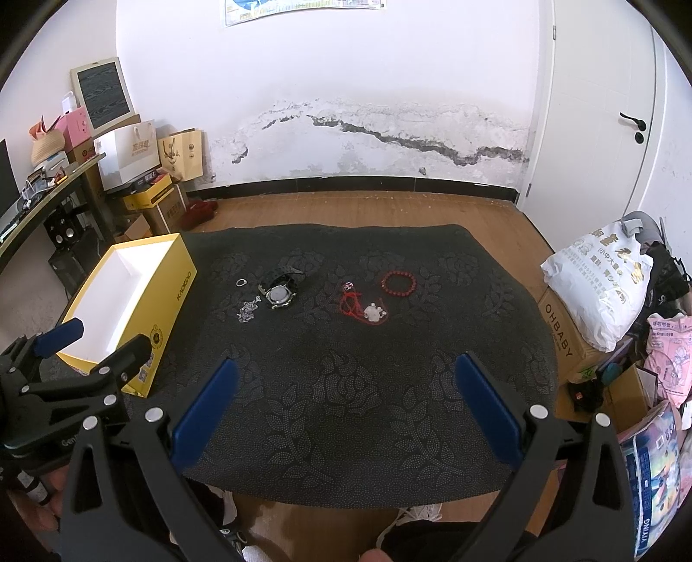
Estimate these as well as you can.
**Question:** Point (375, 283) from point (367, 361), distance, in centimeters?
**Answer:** Just about 16.0 centimeters.

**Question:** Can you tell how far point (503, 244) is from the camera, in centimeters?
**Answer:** Its depth is about 132.4 centimeters.

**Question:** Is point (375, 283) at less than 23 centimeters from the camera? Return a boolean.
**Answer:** false

